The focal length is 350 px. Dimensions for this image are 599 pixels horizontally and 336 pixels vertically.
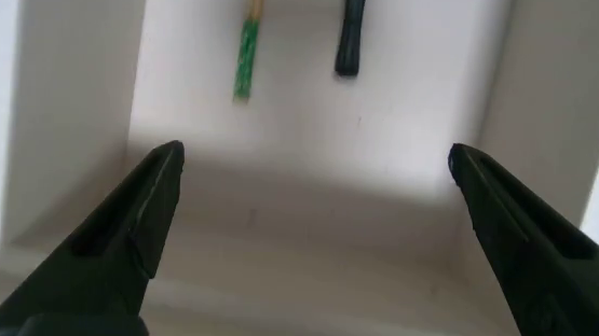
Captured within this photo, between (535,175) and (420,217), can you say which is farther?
(420,217)

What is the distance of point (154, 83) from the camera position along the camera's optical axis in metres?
0.334

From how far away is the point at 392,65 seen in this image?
34.2cm

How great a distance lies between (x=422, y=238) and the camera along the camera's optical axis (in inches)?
13.71

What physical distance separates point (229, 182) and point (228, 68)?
11.1 cm

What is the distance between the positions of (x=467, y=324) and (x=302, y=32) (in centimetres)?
27.7

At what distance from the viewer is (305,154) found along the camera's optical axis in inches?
13.66

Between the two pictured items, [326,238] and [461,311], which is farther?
[326,238]

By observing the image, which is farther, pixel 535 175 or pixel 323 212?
pixel 323 212

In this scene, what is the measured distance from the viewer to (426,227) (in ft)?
1.140

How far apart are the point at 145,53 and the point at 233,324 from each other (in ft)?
0.840

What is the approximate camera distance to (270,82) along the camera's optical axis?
1.123 feet

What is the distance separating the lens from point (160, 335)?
194 mm

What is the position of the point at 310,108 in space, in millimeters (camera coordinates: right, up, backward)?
(10, 59, -345)

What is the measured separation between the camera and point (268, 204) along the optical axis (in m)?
0.350

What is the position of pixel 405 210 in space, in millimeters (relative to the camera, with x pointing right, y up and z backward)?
(103, -41, -348)

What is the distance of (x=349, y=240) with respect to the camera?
13.94 inches

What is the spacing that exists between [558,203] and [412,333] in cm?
11.9

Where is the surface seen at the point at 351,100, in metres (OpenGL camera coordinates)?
(0.050, 0.066, -0.345)

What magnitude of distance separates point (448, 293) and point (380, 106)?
6.96 inches

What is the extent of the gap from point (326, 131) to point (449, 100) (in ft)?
0.406
